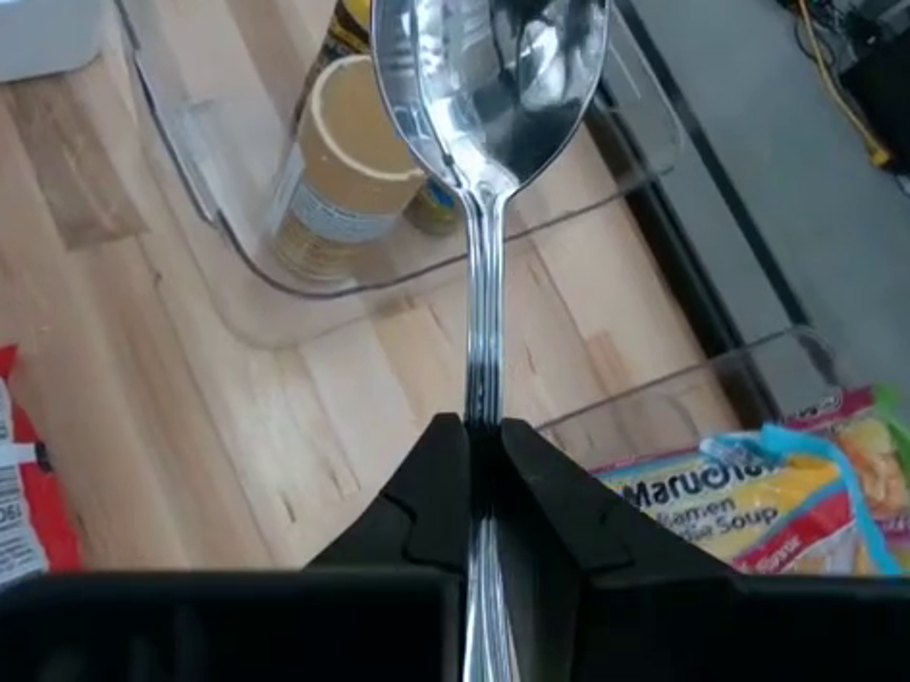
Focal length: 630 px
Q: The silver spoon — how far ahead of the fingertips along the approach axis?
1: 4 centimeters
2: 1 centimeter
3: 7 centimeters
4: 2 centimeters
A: 4
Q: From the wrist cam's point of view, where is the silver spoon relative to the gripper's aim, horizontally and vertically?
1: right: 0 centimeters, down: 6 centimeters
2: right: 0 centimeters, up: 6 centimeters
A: 2
